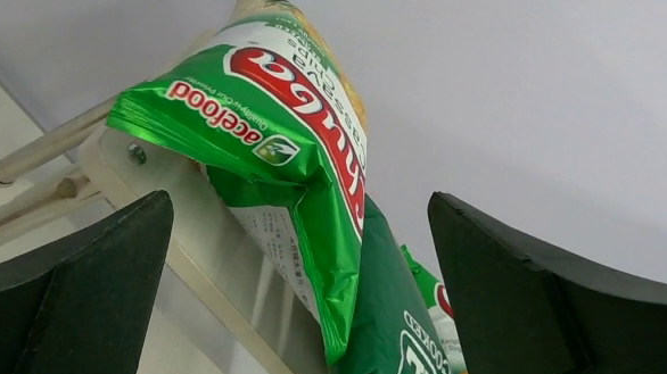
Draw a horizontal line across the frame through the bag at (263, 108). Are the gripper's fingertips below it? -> Yes.
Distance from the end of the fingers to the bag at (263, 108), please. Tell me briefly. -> About 6.1 centimetres straight-line.
